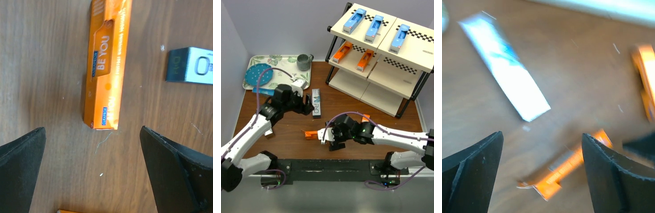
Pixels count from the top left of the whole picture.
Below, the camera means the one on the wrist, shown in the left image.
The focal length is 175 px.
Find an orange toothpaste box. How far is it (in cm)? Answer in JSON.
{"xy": [108, 62], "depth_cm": 20.3}
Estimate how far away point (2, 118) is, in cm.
20.7
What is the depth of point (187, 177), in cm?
7.5
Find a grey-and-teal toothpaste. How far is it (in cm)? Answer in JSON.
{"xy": [206, 66], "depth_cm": 24.6}
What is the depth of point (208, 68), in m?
0.248
